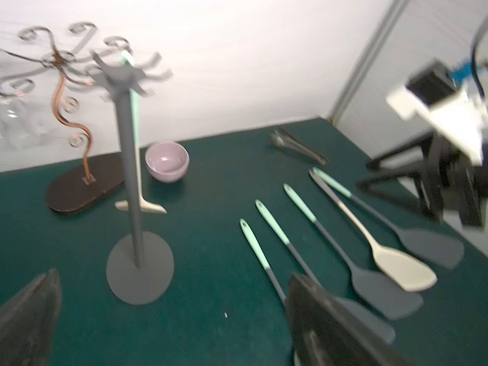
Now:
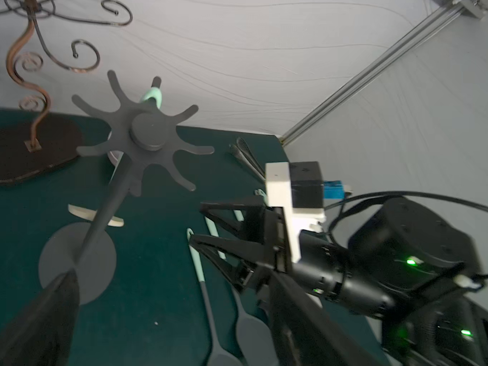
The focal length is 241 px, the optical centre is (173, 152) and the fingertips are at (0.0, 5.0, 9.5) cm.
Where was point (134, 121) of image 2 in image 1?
[108, 70]
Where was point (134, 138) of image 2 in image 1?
[110, 79]
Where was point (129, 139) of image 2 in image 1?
[107, 82]
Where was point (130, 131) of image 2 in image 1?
[106, 76]
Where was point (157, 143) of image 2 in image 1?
[124, 74]
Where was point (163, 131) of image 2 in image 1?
[130, 68]
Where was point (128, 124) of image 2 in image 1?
[105, 73]
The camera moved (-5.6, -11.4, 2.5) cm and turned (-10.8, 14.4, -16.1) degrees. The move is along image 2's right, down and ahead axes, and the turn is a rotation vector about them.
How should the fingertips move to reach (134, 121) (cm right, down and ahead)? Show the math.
Same point in image 1: (108, 70)
Lens distortion: small
Corrected for the turn = (108, 70) rotated by (10.8, -14.4, 16.1) degrees = (66, -24)
Shift in y = -24 - 121 = -145 px
Pixels from centre = -24 - 152 = -176 px
Depth = (focal length × move down - pixels from centre × move ahead) / shift = (241 × (-11.4) - (-176) × 2.5) / (-145) = (-2747.4 - (-440)) / (-145) = -2307.4 / (-145) = 15.9 cm
Right of the camera = (x - centre x) × depth / focal length = (134 - 173) × 15.9 / 241 = -2.6 cm
Down from the camera = (y - centre y) × depth / focal length = (121 - 152) × 15.9 / 241 = -2.0 cm
From the fingertips = (right, down, depth) - fingertips = (-2.6, -2.0, 15.9) - (0.0, 5.0, 9.5) = (-2.6, -7.0, 6.4) cm
Between the fingers? no
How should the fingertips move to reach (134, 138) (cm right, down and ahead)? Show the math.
Same point in image 1: (110, 79)
Lens distortion: small
Corrected for the turn = (110, 79) rotated by (10.8, -14.4, 16.1) degrees = (66, -12)
Shift in y = -12 - 138 = -150 px
Pixels from centre = -12 - 152 = -164 px
Depth = (focal length × move down - pixels from centre × move ahead) / shift = (241 × (-11.4) - (-164) × 2.5) / (-150) = (-2747.4 - (-410)) / (-150) = -2337.4 / (-150) = 15.6 cm
Right of the camera = (x - centre x) × depth / focal length = (134 - 173) × 15.6 / 241 = -2.5 cm
Down from the camera = (y - centre y) × depth / focal length = (138 - 152) × 15.6 / 241 = -0.9 cm
From the fingertips = (right, down, depth) - fingertips = (-2.5, -0.9, 15.6) - (0.0, 5.0, 9.5) = (-2.5, -5.9, 6.1) cm
Between the fingers? no
